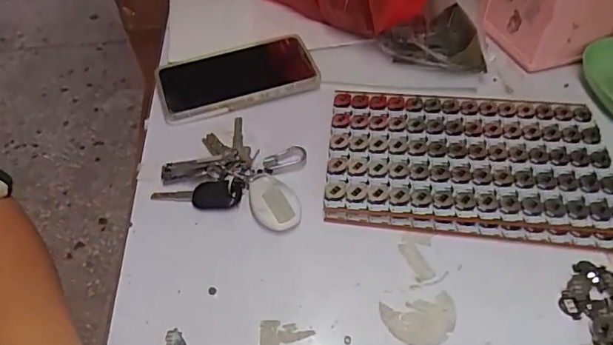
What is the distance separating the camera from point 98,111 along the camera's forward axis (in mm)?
1716

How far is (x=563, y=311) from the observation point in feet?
1.135

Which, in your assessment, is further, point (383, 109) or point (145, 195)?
point (383, 109)

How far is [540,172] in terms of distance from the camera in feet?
1.361

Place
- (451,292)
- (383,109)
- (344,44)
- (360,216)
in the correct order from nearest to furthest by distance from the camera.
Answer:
(451,292) < (360,216) < (383,109) < (344,44)

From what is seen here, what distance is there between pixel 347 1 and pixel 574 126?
259 millimetres

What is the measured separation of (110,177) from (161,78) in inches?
40.94

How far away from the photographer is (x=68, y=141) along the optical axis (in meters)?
1.585

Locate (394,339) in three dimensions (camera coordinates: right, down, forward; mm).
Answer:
(61, 117, 335)

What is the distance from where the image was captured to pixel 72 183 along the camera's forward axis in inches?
57.84

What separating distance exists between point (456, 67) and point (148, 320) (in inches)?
14.63

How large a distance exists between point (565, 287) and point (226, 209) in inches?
10.67

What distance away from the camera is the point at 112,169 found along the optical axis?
148.9cm

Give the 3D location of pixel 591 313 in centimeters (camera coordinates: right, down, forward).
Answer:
(20.3, 10.0, 34.0)

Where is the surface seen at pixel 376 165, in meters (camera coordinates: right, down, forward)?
(0.062, -0.006, 0.425)

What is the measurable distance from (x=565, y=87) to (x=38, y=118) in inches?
66.49

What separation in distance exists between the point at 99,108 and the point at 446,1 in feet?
5.030

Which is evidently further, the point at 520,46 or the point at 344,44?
the point at 344,44

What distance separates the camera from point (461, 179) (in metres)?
0.413

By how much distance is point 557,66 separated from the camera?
519 millimetres

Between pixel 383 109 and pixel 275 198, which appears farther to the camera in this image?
pixel 383 109

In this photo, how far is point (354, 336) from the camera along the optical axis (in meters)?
0.335

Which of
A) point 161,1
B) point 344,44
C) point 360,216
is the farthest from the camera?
point 161,1
